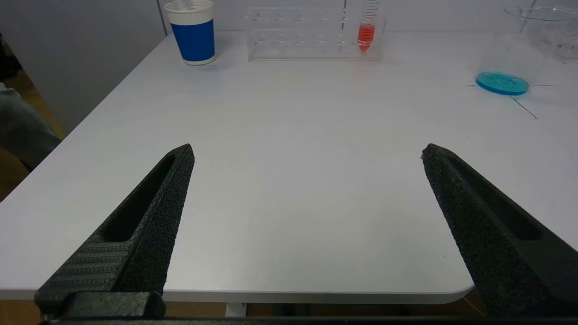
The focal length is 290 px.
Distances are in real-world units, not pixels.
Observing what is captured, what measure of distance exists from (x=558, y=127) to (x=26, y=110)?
4.875 feet

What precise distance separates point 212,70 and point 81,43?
0.48 metres

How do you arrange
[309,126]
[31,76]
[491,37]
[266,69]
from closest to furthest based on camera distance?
[309,126] < [266,69] < [491,37] < [31,76]

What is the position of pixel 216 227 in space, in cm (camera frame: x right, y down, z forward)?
(-6.0, 5.8, 25.2)

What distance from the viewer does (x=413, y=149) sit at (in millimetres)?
332

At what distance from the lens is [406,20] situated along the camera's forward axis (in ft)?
2.12

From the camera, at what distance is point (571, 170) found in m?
0.30

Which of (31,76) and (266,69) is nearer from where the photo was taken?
(266,69)

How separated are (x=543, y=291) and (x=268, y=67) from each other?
0.49 metres

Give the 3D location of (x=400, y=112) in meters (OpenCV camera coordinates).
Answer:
(0.155, -0.064, 0.392)

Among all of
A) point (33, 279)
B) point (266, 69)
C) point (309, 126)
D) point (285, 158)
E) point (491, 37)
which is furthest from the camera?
point (491, 37)

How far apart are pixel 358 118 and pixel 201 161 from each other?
0.20 metres

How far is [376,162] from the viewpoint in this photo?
1.039 ft

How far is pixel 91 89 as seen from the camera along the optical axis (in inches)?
32.67

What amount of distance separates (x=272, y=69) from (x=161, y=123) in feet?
0.70

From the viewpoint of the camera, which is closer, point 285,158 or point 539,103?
point 285,158

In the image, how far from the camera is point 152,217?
0.08 metres

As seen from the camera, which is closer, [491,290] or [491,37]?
[491,290]

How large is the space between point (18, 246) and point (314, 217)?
0.818 feet

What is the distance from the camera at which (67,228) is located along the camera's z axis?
0.25 metres

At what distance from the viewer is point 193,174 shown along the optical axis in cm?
30.5

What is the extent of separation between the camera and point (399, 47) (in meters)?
0.58

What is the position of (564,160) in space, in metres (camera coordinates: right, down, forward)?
(0.303, 0.000, 0.314)
